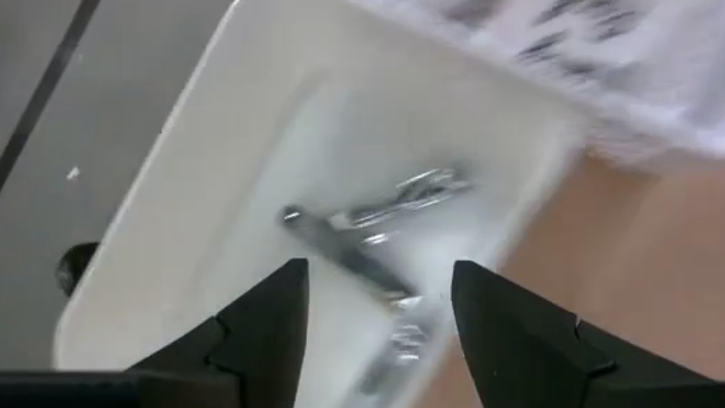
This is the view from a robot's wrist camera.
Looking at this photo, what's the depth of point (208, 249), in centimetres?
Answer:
23.9 cm
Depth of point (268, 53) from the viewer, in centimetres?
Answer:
20.3 cm
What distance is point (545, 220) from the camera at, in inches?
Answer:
8.4 in
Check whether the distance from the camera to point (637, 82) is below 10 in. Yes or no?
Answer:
yes
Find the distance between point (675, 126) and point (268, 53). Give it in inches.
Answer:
6.2 in
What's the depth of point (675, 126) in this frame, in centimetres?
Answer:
12.8 cm
